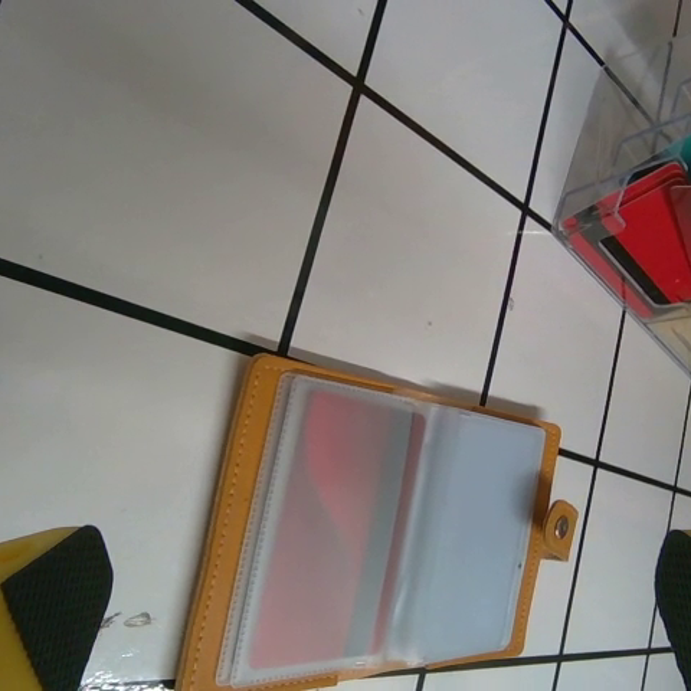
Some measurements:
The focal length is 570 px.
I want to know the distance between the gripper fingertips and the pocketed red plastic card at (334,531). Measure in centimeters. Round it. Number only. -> 10
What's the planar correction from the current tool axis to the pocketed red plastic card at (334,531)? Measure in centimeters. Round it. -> 1 to the left, 6 down
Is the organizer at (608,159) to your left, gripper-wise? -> Nope.
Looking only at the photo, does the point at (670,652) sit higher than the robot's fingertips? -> Nope.
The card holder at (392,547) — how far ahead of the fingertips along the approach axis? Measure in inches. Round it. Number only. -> 3
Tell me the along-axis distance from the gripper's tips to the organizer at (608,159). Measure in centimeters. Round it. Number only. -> 22
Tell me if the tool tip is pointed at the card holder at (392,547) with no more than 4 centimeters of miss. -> Nope.
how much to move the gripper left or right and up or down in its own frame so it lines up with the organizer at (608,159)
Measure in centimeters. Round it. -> 11 to the right, 3 up
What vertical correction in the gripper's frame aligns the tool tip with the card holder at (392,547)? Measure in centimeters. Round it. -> 8 down
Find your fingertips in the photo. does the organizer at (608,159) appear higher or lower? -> Higher.
